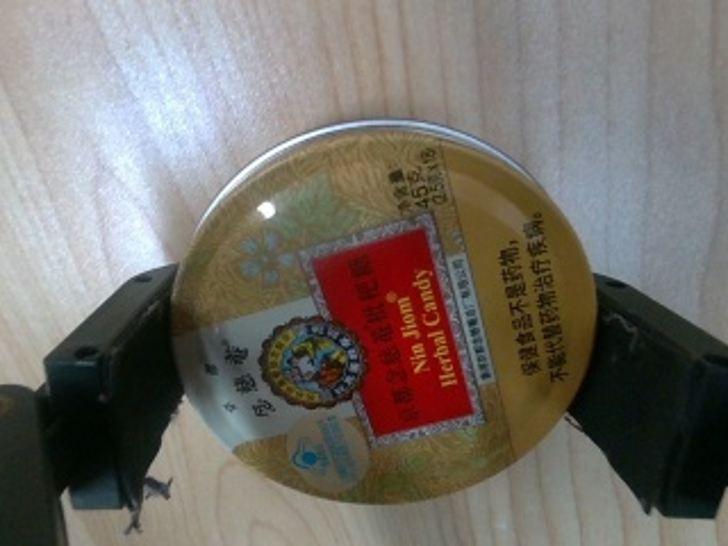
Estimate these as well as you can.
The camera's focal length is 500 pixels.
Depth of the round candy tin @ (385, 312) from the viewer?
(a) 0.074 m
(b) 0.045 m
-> a
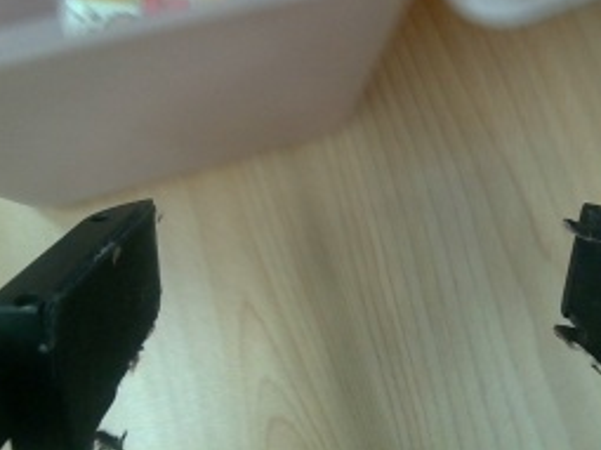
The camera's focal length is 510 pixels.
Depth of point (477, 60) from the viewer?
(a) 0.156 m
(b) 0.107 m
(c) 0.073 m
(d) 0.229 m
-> d
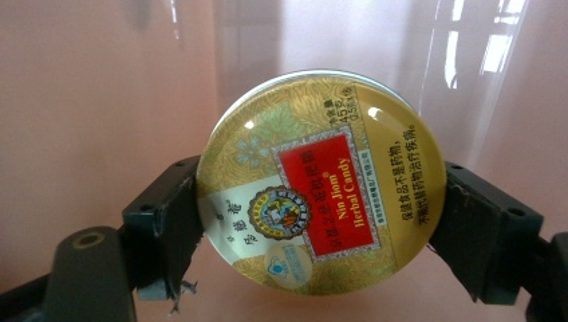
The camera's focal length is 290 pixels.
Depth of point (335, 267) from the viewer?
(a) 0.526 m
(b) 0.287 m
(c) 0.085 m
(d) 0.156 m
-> c
